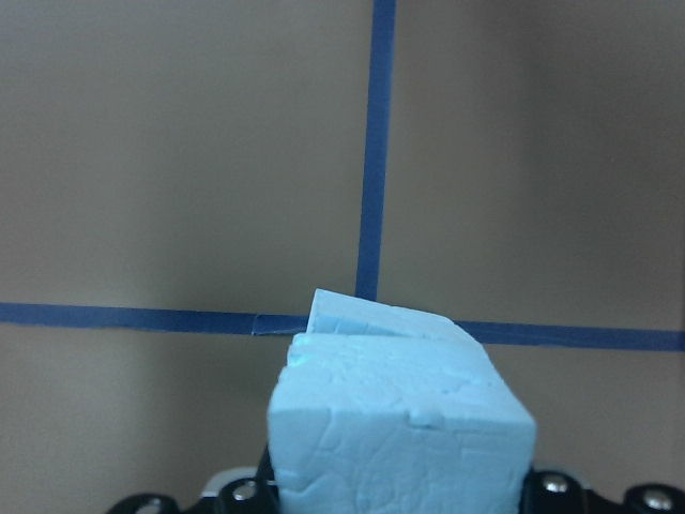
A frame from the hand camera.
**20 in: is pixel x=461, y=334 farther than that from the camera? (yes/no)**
No.

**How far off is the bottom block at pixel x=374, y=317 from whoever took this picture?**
Estimated at 8.1 in.

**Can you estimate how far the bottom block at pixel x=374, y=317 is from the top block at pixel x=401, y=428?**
approx 3.3 in

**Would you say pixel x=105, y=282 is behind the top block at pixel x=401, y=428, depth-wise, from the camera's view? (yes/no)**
Yes.

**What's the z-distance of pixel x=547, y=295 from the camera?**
9.1 in or so.

